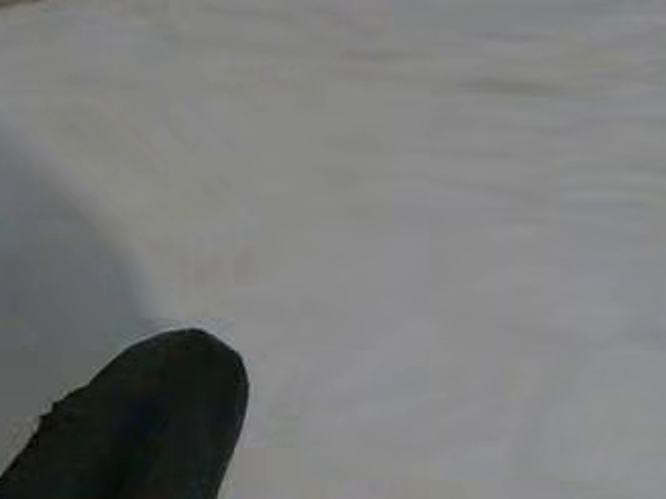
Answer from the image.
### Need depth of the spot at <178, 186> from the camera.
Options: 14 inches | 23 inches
23 inches

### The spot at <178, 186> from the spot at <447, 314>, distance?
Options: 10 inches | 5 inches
10 inches

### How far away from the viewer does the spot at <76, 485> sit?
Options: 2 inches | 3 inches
3 inches

